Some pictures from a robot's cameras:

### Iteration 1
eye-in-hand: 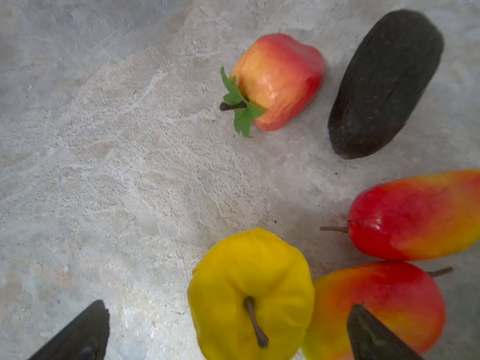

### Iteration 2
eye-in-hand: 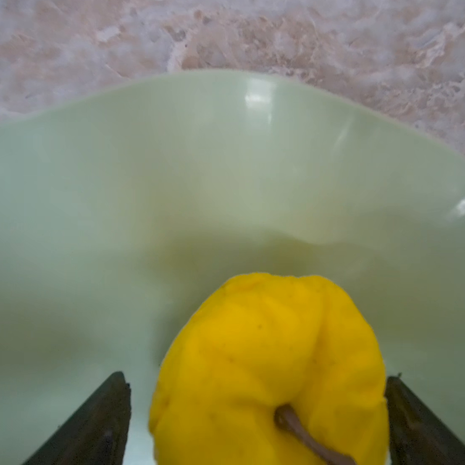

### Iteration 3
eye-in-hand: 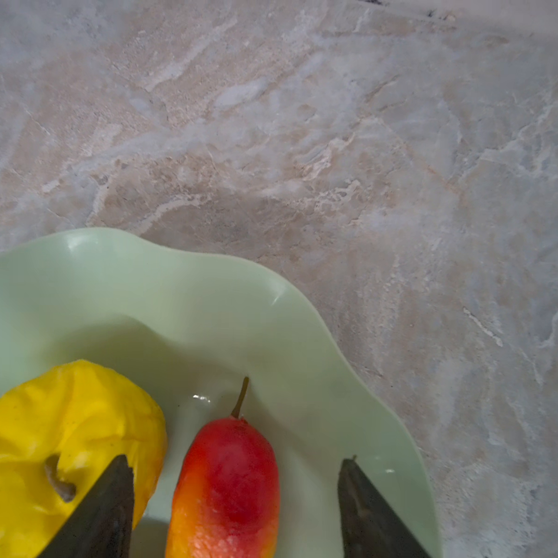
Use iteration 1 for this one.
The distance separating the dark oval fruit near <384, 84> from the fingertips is 14.7 centimetres.
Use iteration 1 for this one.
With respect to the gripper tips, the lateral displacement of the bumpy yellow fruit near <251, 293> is 0.8 centimetres to the right.
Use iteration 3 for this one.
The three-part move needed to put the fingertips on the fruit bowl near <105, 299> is 5.8 centimetres to the left, 2.7 centimetres up and 5.4 centimetres forward.
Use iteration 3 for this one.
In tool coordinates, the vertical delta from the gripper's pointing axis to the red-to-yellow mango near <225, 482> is 2.4 centimetres down.
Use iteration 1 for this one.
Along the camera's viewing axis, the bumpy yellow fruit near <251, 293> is 10.3 centimetres out.
